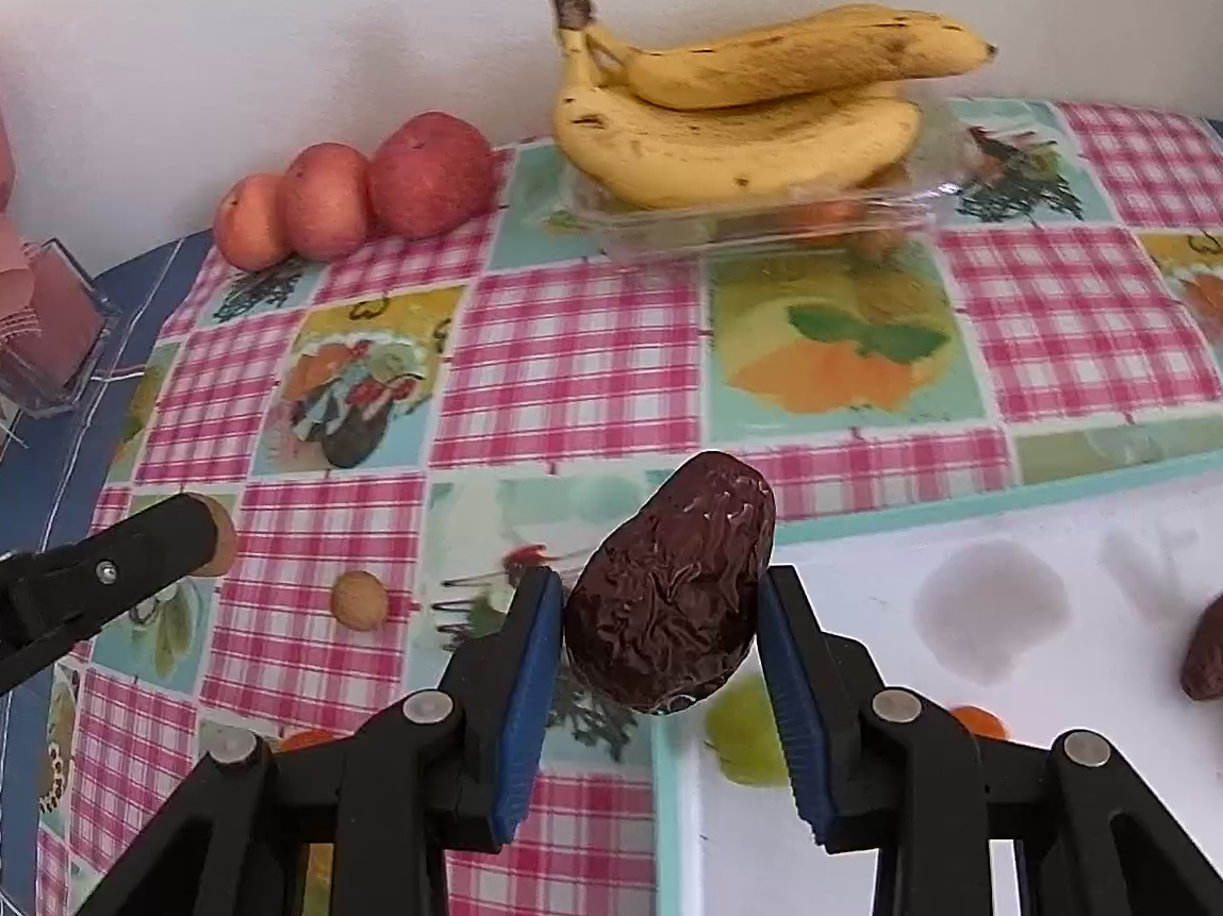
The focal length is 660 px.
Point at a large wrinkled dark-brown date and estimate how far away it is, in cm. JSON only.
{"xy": [673, 592], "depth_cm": 11.4}
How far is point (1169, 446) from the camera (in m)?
0.208
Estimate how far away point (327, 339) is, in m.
0.343
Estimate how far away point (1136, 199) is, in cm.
28.9
